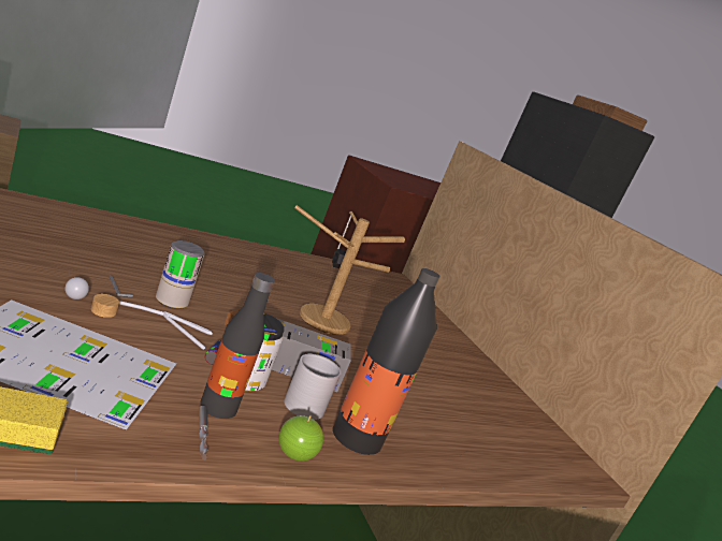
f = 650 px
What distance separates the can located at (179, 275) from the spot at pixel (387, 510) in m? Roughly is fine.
1.06 m
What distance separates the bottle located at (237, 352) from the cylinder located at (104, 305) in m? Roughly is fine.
0.32 m
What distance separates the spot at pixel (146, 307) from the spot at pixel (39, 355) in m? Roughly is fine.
0.27 m
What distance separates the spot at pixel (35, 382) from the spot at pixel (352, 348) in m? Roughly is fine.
0.67 m
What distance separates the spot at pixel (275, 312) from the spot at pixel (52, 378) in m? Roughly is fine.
0.57 m
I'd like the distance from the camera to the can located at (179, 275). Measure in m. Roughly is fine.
1.22 m
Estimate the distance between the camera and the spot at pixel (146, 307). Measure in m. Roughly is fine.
1.20 m
